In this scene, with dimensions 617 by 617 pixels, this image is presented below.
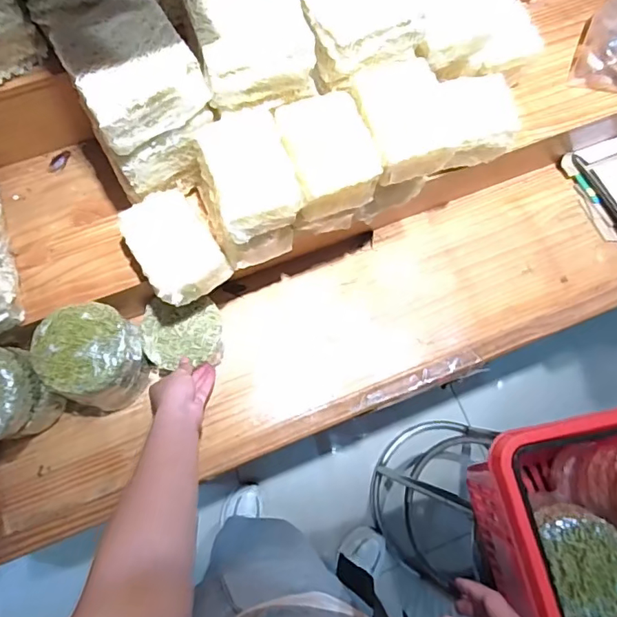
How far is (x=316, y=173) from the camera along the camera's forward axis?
20.56 inches

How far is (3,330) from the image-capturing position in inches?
23.53

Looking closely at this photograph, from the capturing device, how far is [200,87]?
491 mm

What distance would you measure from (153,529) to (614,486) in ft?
1.638

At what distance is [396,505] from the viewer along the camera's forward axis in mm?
1311

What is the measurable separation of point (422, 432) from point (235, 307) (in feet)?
2.574

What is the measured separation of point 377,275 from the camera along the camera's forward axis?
0.787 m

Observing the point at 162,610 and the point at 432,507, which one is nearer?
the point at 162,610

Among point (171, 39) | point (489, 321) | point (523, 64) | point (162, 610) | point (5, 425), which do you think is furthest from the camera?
point (489, 321)

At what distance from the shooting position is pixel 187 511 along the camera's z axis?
0.438m

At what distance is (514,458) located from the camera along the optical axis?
49.2 centimetres

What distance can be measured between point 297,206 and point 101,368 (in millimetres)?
292

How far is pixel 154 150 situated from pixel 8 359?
302 mm

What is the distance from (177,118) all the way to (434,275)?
476 millimetres

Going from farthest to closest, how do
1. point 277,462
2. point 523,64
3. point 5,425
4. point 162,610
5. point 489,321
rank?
1. point 277,462
2. point 489,321
3. point 523,64
4. point 5,425
5. point 162,610

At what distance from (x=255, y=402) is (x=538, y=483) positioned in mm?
418

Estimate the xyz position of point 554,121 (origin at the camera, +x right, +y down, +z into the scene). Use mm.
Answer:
(361, -276, 734)

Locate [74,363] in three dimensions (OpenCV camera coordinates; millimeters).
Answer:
(-273, 63, 571)

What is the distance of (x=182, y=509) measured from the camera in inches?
17.07

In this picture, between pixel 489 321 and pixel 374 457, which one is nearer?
pixel 489 321

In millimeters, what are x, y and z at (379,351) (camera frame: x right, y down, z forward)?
(106, 64, 764)

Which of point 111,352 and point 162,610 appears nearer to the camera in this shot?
point 162,610

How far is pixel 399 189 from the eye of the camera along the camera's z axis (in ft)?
2.083
